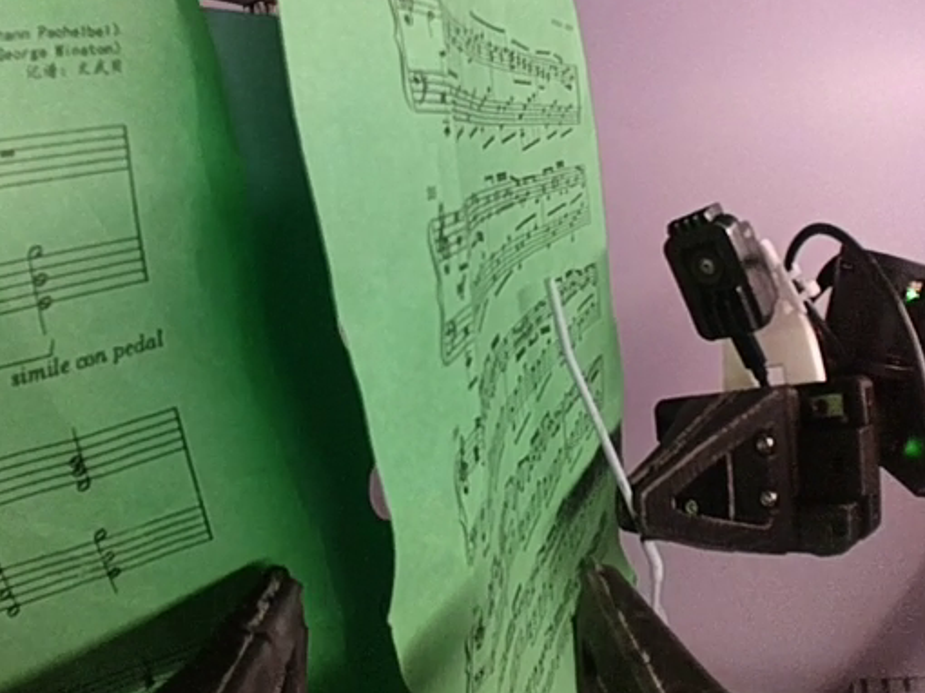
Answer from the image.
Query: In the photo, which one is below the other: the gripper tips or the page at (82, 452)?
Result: the gripper tips
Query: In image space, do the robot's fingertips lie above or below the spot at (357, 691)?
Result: above
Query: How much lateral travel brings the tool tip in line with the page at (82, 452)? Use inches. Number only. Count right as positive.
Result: -2.1
